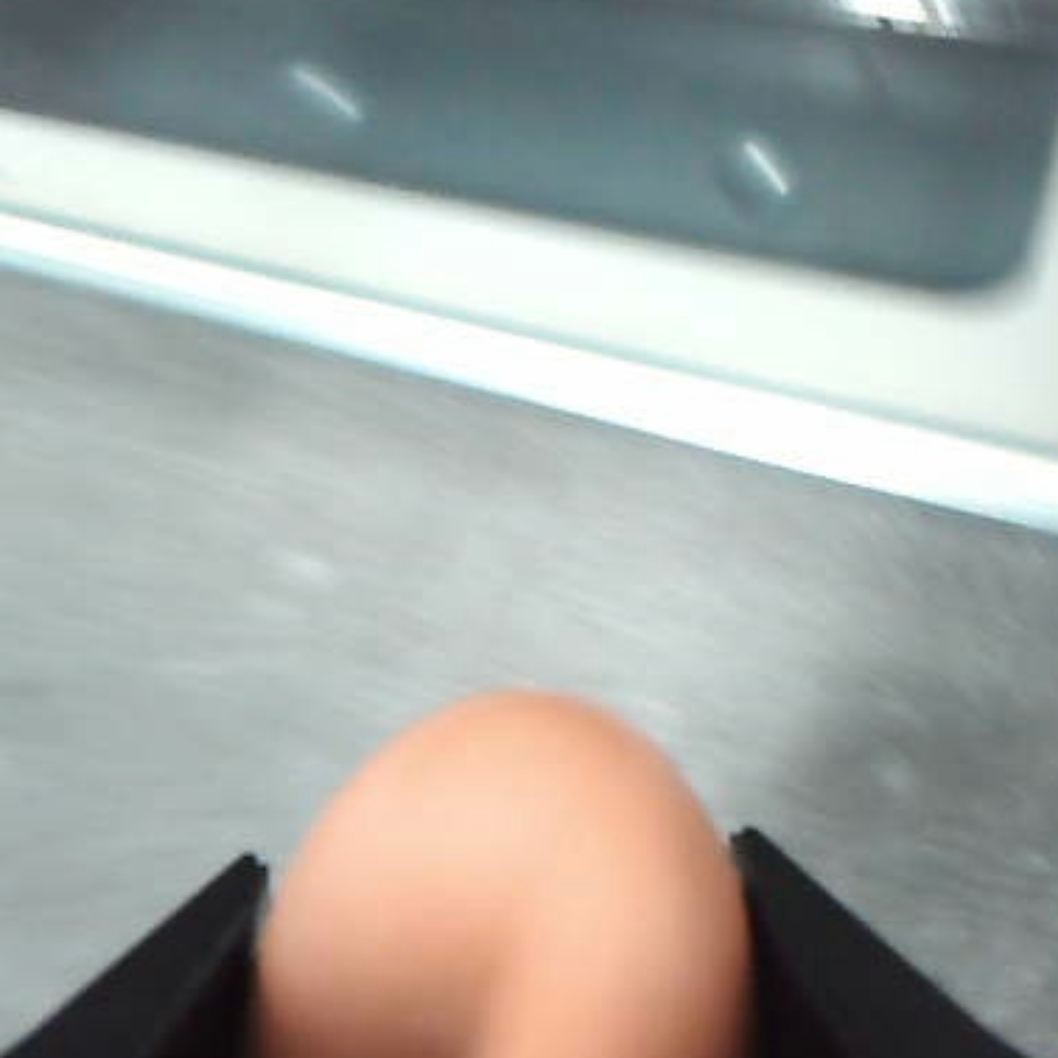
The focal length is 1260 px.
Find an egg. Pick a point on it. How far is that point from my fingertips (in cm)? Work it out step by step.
Where the fingertips would meet: at (499, 884), depth ≈ 12.3 cm
Egg: at (502, 1011), depth ≈ 8.6 cm
Forward = object depth - fingertip depth = 8.6 - 12.3 = -3.7 cm
Right of the fingertips ≈ 0.0 cm
Down from the fingertips ≈ 0.0 cm
Straight-line distance = sqrt(forward^2 + right^2 + down^2) = sqrt((-3.7)^2 + 0.0^2 + 0.0^2) = 3.7 cm
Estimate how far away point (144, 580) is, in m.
0.280
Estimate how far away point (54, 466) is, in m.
0.297
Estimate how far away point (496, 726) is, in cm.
10.5
